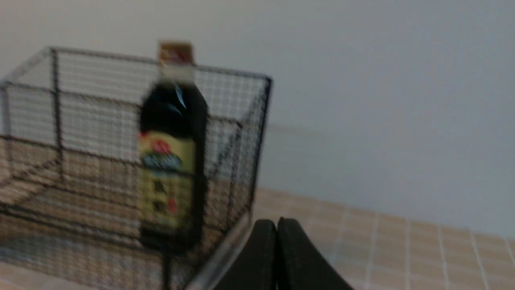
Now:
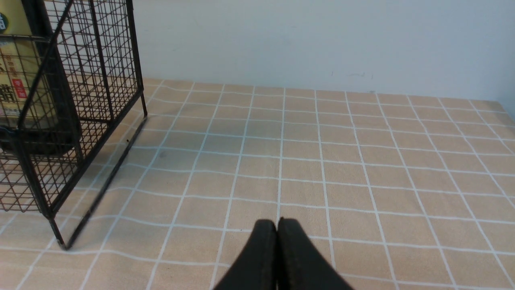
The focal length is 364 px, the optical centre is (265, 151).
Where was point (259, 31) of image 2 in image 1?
[356, 160]
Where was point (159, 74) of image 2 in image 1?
[264, 184]
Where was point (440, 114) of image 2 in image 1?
out of view
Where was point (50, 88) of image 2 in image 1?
[193, 208]
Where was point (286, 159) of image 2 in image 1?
[373, 289]
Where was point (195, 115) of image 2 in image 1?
hidden
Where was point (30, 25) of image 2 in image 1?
[193, 166]
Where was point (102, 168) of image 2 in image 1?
[212, 270]
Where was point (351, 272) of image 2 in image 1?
out of view
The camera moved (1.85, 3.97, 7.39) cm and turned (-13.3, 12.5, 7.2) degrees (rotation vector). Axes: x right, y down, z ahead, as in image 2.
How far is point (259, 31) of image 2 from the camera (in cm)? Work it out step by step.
In image 1: (356, 160)
Lens distortion: small
Without the rotation = (356, 160) rotated by (13.3, -12.5, -7.2) degrees = (271, 69)
Shift in y = 69 - 31 = 38 px
Pixels from centre = 69 - 151 = -82 px
Depth = (focal length * move down - pixels from centre * move ahead) / shift = (364 * 3.97 - (-82) * 7.39) / 38 = (1445.08 - (-605.98)) / 38 = 2051.06 / 38 = 54.0 cm
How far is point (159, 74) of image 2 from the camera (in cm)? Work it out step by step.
In image 1: (264, 184)
Lens distortion: small
Without the rotation = (264, 184) rotated by (13.3, -12.5, -7.2) degrees = (182, 104)
Shift in y = 104 - 74 = 30 px
Pixels from centre = 104 - 151 = -47 px
Depth = (focal length * move down - pixels from centre * move ahead) / shift = (364 * 3.97 - (-47) * 7.39) / 30 = (1445.08 - (-347.33)) / 30 = 1792.41 / 30 = 59.7 cm
